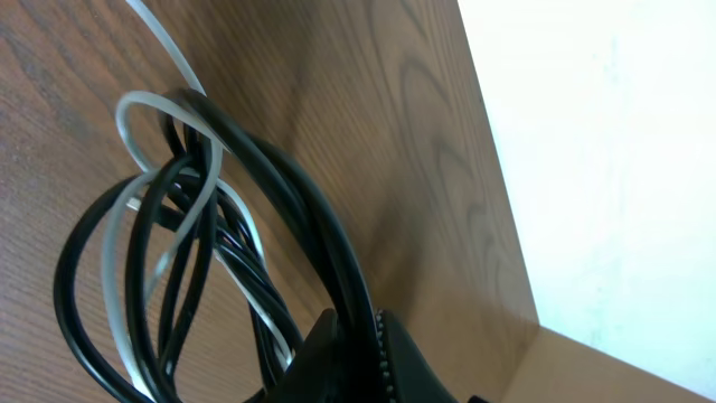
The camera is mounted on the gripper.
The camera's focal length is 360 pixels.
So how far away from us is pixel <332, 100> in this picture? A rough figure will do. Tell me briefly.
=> Roughly 30 centimetres from the viewpoint.
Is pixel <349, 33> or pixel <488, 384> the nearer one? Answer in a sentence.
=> Pixel <349, 33> is in front.
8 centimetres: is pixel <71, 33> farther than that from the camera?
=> yes
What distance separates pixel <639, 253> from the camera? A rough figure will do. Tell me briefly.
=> Maybe 51 centimetres.
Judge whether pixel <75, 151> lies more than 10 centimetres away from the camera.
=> yes
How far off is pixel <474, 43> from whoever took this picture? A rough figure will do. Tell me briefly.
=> Depth: 41 centimetres.
